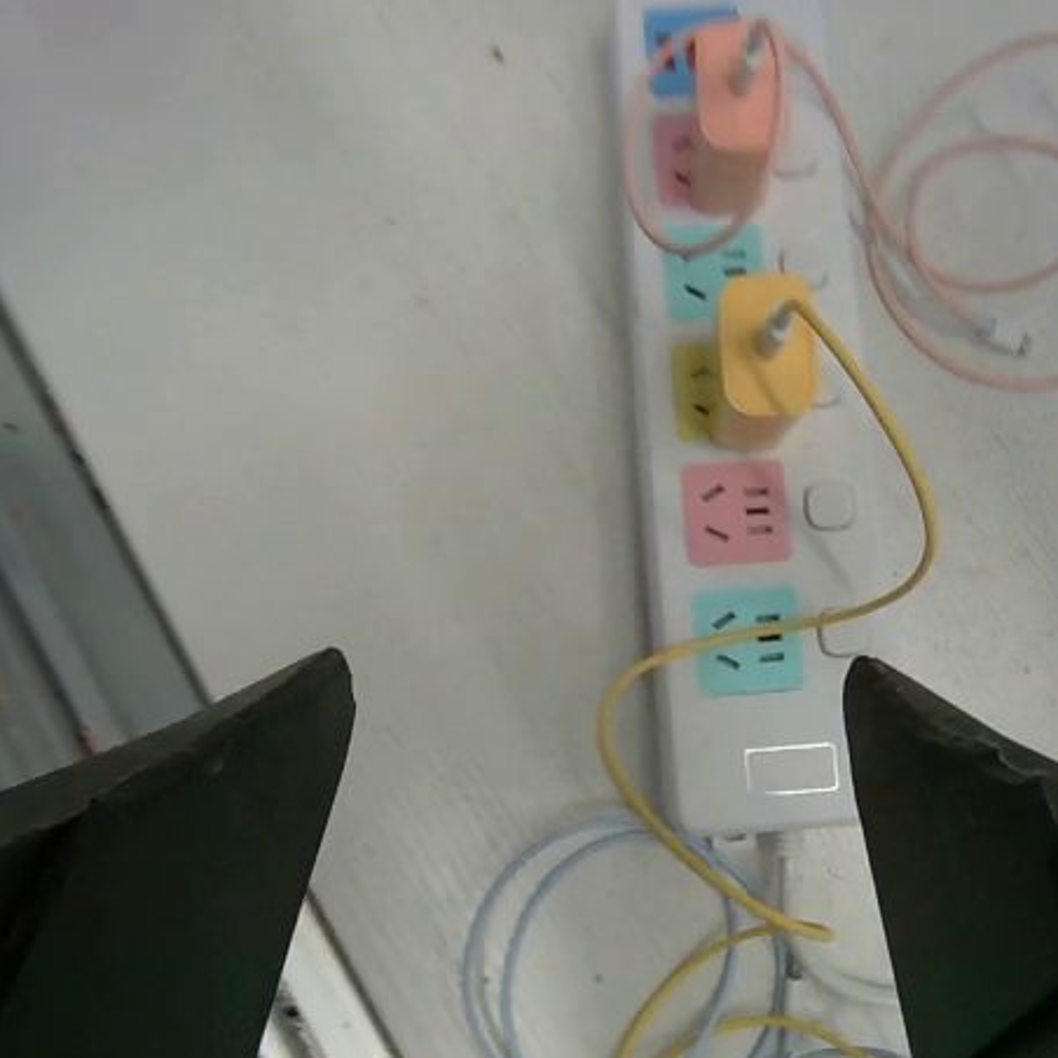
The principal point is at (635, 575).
1. Give me the signed offset of the long white power strip from the camera along each of the axes x right, y down, z forward, in mm.
(48, 61, 290)
2. From the gripper camera's point of view, where exactly is the boxy yellow plug? Please answer with x, y, z in mm using the axes x right, y down, z forward.
(38, -64, 260)
